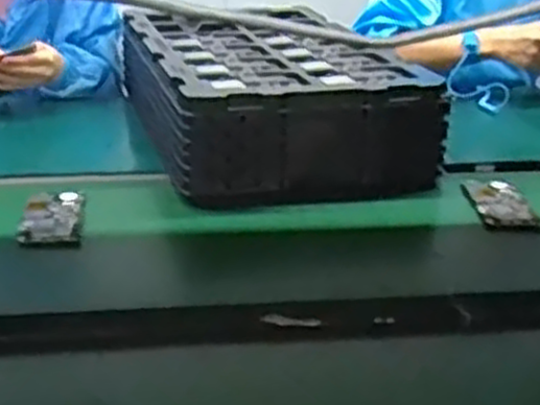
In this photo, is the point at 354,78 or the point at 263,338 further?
the point at 354,78

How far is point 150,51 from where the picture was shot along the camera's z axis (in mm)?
1121

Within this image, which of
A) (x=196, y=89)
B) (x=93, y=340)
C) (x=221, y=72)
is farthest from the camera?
(x=221, y=72)

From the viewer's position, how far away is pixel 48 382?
0.638m

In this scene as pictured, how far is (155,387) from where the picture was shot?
2.189ft

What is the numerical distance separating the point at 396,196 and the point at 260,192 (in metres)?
0.170

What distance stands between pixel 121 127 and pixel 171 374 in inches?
26.74

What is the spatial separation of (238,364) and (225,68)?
0.495 meters

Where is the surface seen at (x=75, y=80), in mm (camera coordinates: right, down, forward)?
(-300, -188, 1282)

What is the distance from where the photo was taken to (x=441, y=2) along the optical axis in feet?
4.626

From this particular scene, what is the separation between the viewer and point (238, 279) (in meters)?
1.015

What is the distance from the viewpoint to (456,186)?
3.450 feet

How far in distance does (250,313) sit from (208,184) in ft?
0.830

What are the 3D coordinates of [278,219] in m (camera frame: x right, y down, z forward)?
(0.010, 0.021, 0.990)

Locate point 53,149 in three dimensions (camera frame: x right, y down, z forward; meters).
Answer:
(-0.313, -0.077, 1.197)

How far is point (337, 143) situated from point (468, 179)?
192mm

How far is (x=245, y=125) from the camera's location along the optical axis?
96.2cm

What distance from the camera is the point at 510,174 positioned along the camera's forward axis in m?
1.078

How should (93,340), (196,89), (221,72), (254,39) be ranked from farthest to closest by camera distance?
(254,39) > (221,72) > (196,89) > (93,340)

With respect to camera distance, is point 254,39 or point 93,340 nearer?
point 93,340

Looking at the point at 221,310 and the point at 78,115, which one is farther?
the point at 78,115

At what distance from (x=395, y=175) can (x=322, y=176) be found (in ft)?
0.306

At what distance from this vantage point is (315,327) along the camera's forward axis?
0.749 meters
